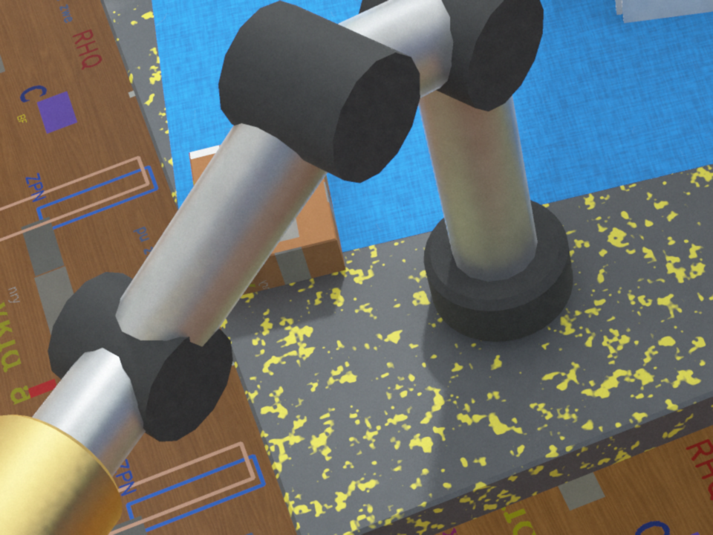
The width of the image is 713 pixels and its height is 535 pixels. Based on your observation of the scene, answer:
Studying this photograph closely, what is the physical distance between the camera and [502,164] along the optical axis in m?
0.895

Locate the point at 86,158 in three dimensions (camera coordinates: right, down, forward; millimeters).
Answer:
(-277, -112, 1955)

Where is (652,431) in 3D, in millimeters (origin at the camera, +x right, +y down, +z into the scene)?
(147, 81, 945)

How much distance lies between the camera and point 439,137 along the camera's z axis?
880 millimetres

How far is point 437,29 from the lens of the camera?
80.9 centimetres

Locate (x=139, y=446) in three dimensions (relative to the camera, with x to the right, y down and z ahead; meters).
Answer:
(-0.197, 0.163, 1.726)

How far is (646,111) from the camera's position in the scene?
1056 mm

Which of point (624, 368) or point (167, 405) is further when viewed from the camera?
point (624, 368)

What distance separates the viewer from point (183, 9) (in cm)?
117.2

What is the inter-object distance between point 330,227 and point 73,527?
0.279 meters

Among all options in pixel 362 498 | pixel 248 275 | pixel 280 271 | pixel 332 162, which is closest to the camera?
pixel 332 162

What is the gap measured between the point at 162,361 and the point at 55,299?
3.420 ft

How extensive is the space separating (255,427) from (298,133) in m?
0.975

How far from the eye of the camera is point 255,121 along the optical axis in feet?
2.553

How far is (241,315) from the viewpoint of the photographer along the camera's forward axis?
1021mm

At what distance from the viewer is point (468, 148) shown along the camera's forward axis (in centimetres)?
88.0

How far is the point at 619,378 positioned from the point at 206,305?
23.9 centimetres

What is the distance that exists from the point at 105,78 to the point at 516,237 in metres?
1.151

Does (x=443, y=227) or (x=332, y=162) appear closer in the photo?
(x=332, y=162)

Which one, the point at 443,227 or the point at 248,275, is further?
the point at 443,227

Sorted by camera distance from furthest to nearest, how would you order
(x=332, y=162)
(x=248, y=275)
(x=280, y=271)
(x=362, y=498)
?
(x=280, y=271) > (x=362, y=498) > (x=248, y=275) > (x=332, y=162)

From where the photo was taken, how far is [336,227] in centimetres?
102.9

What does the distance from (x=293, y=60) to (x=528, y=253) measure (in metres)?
0.237
